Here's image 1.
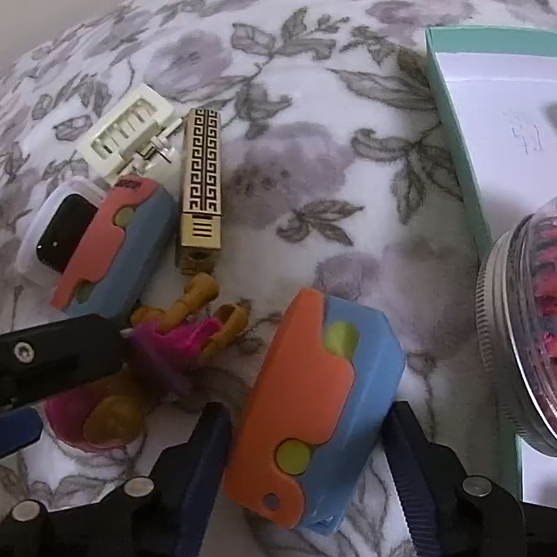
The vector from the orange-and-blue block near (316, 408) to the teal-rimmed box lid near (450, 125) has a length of 112 mm.
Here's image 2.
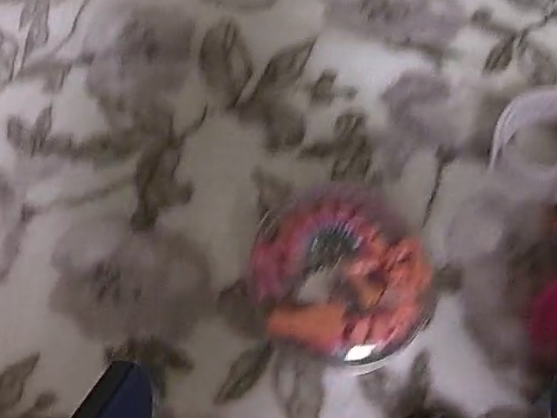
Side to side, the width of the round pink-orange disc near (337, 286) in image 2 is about 68 mm.
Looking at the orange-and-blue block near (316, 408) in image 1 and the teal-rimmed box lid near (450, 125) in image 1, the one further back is the teal-rimmed box lid.
